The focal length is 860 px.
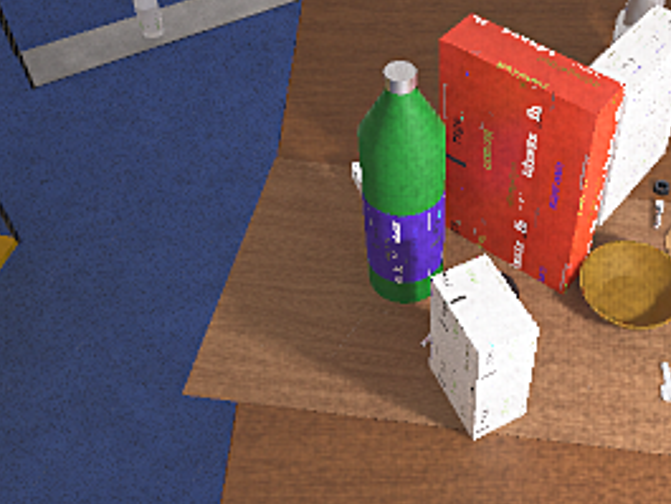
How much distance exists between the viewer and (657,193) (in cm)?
107.9

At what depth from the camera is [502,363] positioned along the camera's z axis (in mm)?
801

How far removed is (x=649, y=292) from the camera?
0.982 meters

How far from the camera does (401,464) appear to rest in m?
0.891

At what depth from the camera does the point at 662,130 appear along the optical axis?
3.467 ft

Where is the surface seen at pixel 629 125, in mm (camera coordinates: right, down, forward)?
(331, -142, 936)

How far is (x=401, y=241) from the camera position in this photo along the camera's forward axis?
0.922 metres

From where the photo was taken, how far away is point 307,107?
1233 millimetres

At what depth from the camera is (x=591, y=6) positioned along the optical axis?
134.2 centimetres

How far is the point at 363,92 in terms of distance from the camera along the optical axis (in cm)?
124.5
